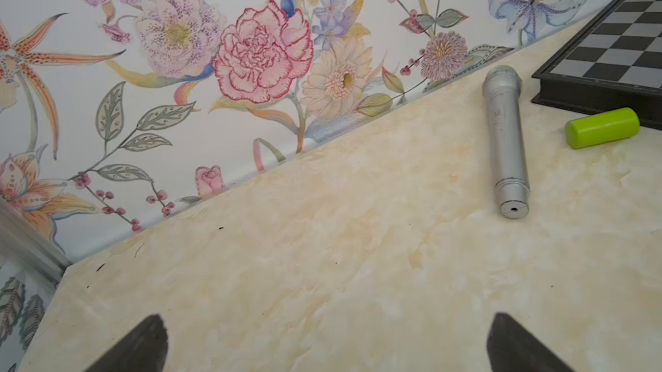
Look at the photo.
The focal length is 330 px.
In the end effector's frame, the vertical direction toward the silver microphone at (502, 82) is down.
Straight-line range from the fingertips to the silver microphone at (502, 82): 43.2cm.
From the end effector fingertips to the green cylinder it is 39.5cm.
